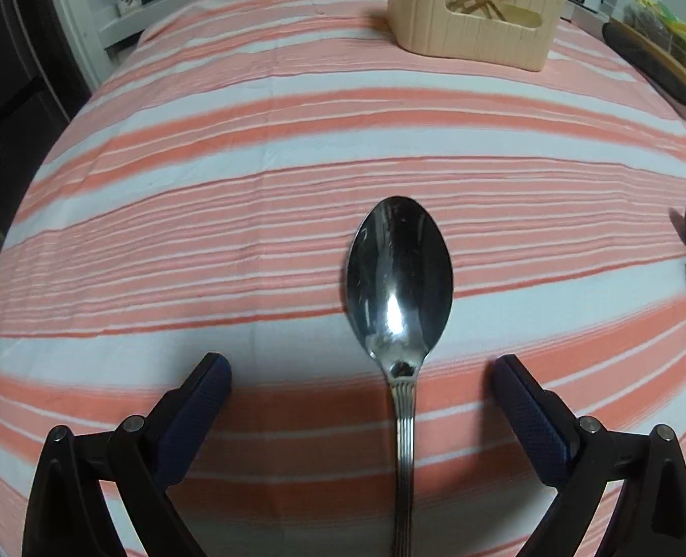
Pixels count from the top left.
depth to pixel (290, 294): 127 mm
camera range to pixel (499, 124): 173 mm
closer to camera (pixel (382, 309) vs pixel (349, 172)): pixel (382, 309)
distance from pixel (625, 274) to pixel (496, 492): 132 mm
